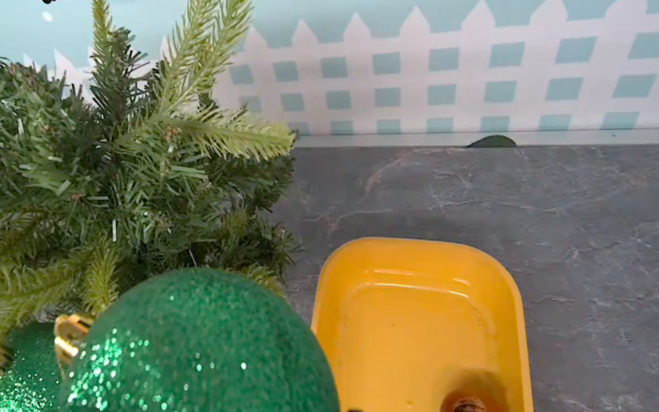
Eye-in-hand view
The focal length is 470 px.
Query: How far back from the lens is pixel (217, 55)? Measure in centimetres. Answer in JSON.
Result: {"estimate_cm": 22.0}
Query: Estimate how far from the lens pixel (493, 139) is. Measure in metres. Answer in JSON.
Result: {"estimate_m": 0.641}
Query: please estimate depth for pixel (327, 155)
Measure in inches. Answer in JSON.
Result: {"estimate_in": 25.1}
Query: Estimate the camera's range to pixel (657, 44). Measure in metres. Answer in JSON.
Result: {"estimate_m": 0.550}
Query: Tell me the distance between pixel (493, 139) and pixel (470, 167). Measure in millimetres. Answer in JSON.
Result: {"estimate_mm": 64}
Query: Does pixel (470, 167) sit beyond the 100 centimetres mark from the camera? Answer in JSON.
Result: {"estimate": false}
